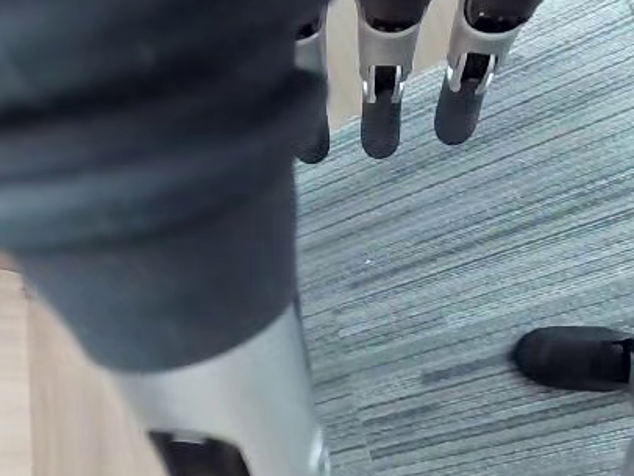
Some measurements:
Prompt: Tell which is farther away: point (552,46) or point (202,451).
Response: Point (552,46)

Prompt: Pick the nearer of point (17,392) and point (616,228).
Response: Point (616,228)

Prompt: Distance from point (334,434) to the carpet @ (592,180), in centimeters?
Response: 43.9cm

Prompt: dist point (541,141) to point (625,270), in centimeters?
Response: 18.2cm

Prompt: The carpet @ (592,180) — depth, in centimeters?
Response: 55.0cm

